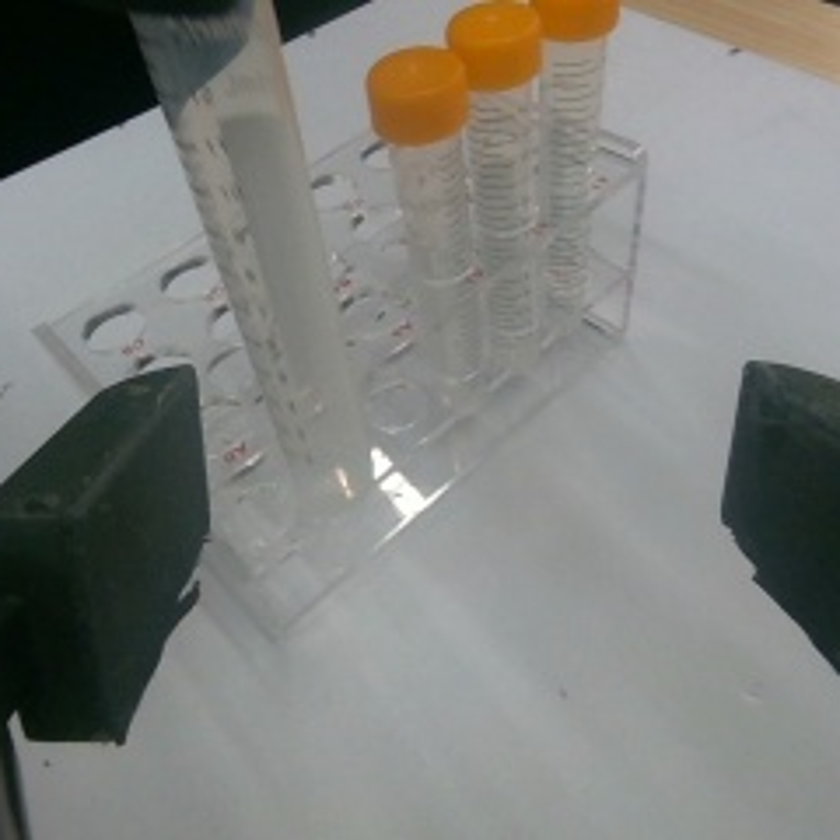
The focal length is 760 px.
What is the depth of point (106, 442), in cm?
8.0
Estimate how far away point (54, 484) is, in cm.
7.2
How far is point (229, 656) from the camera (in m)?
0.211
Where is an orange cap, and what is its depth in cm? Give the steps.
Location: (414, 78)
Opposite edges: (369, 96), (467, 96)
Span in the image = 467 - 369 = 98 px
Actual span ~ 2.0 cm
Distance = focal length * actual span / span in the image = 760 * 2.0 / 98 = 15.5 cm
